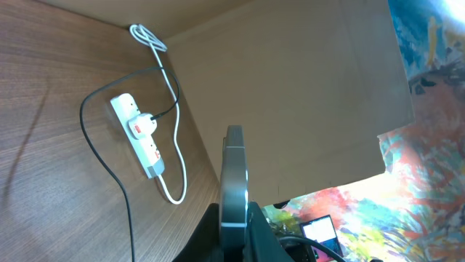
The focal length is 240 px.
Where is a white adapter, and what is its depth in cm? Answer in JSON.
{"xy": [139, 126], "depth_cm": 50.2}
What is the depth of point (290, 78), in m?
0.85
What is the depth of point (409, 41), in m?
1.94
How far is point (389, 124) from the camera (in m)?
0.84
